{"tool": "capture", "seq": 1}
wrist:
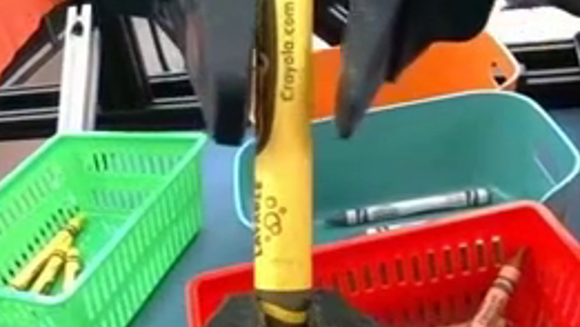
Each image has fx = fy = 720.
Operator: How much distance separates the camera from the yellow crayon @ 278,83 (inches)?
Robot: 4.2 in
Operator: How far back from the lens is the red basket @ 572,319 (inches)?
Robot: 11.1 in
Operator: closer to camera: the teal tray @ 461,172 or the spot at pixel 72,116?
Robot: the teal tray @ 461,172
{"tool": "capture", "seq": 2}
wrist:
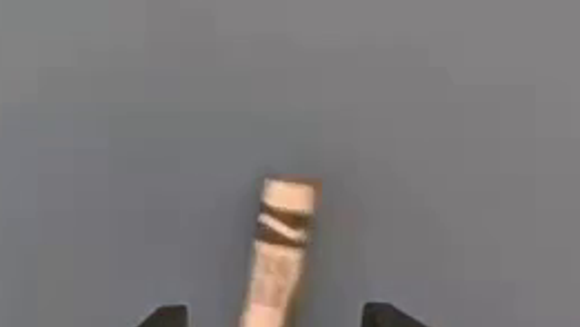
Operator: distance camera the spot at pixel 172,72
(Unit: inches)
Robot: 5.3 in
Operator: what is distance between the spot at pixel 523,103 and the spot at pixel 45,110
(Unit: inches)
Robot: 3.6 in
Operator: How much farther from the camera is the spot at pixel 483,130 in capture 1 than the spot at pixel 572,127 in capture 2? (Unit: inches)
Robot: 10.1 in
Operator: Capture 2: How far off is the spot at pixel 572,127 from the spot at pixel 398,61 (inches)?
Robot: 1.4 in
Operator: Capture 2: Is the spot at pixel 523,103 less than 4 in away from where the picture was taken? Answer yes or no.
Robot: no
